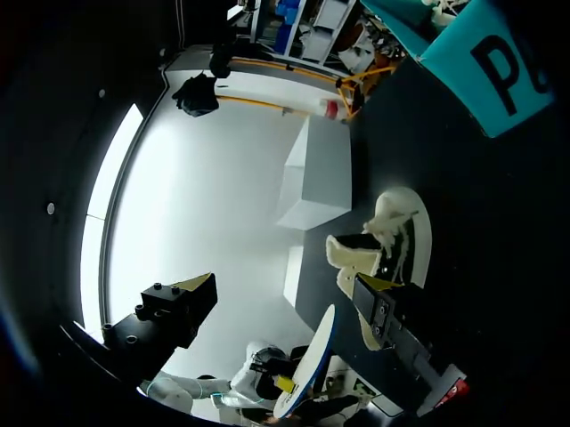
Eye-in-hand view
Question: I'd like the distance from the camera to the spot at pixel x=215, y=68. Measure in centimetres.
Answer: Approximately 142.5 centimetres.

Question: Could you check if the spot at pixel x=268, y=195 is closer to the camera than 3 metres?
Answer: yes

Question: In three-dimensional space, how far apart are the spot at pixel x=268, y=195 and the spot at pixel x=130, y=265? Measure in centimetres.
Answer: Just about 160.1 centimetres.

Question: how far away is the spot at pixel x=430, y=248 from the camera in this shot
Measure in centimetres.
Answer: Looks like 20.4 centimetres.

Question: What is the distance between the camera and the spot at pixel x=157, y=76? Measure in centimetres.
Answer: 145.9 centimetres from the camera.

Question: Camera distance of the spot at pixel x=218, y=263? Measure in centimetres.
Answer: Depth: 153.9 centimetres.

